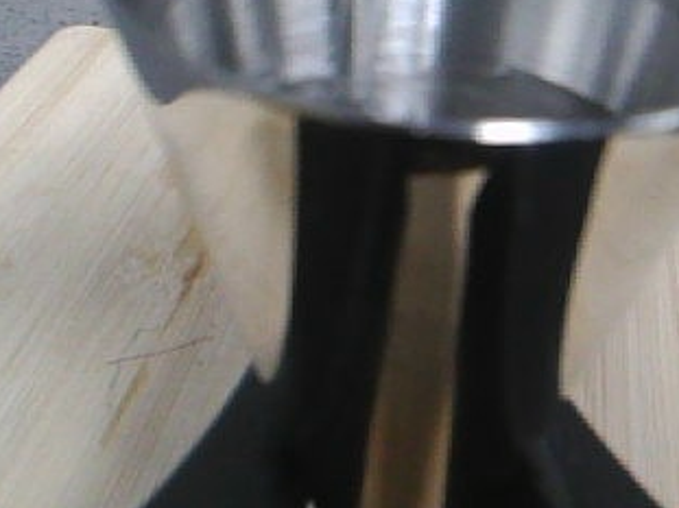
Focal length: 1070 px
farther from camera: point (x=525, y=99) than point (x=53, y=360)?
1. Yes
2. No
2.
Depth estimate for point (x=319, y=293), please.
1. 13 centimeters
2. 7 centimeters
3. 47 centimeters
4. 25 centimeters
2.
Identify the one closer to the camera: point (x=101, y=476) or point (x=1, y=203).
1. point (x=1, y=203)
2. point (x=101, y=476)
2.
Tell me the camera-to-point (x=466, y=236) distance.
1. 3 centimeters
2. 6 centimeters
2.
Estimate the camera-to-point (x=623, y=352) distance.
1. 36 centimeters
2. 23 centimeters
2.
